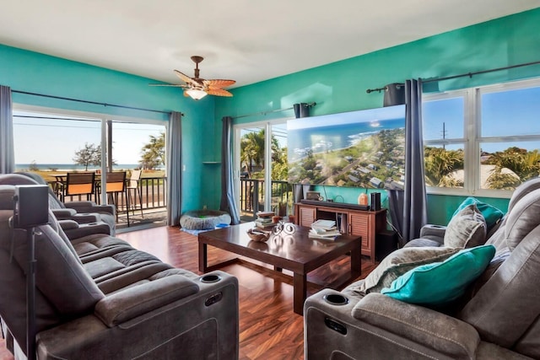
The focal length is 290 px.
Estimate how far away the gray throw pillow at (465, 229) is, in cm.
168.8
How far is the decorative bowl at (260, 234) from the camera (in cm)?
272.3
